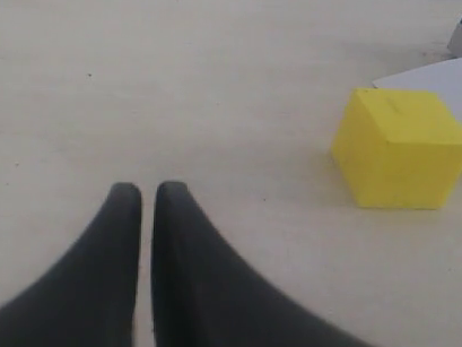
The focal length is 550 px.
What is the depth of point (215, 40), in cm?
57.7
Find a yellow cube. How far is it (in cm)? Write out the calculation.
Pixel: (401, 150)
Edge pixels: (400, 207), (405, 91)
Size in the image = √((405 - 400)² + (207 - 91)²) = 116 px
Real size ≈ 8.2 cm
Depth = focal length · real size / size in the image = 550 · 8.2 / 116 = 38.9 cm
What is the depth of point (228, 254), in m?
0.085
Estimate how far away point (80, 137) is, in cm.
42.0
